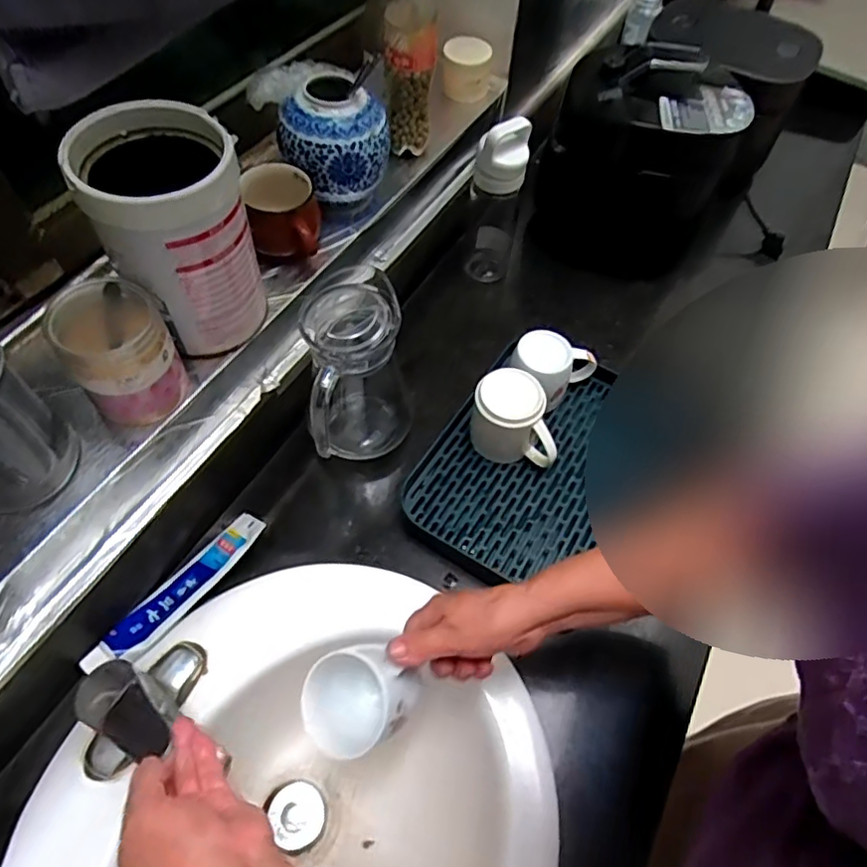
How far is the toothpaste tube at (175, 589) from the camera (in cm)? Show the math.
Edges: (87, 674), (252, 515)
Physical size ≈ 24.0 cm
Size in pixels = √((252 − 87)² + (674 − 515)²) = 229 px
Focal length ≈ 580 px
Distance = focal length × physical size / size in pixels = 580 × 24.0 / 229 = 60.8 cm
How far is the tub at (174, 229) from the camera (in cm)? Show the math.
Edges: (107, 106), (249, 340)
Physical size ≈ 24.9 cm
Size in pixels = √((249 − 107)² + (340 − 106)²) = 274 px
Distance = focal length × physical size / size in pixels = 580 × 24.9 / 274 = 52.7 cm
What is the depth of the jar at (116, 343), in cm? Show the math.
Edges: (74, 285), (168, 415)
Physical size ≈ 14.3 cm
Size in pixels = √((168 − 74)² + (415 − 285)²) = 160 px
Distance = focal length × physical size / size in pixels = 580 × 14.3 / 160 = 51.8 cm
